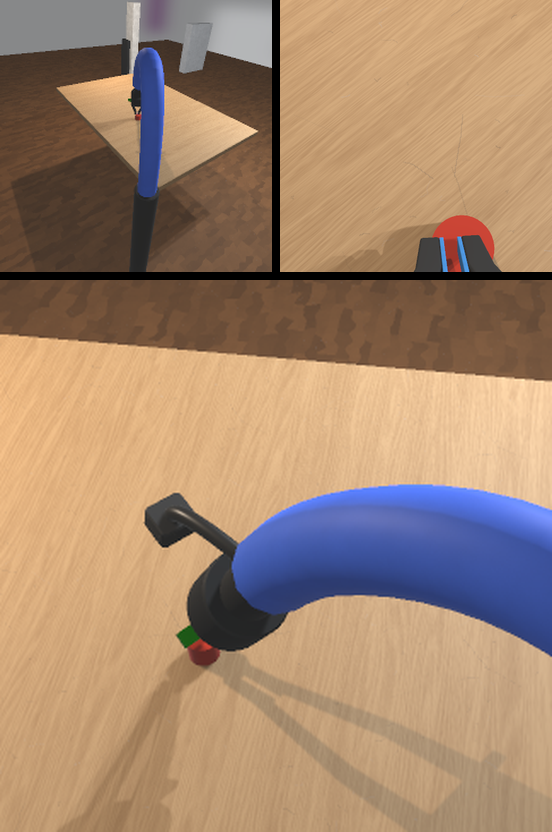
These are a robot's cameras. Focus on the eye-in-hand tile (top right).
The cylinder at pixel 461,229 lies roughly 0.012 m from the fingertips.
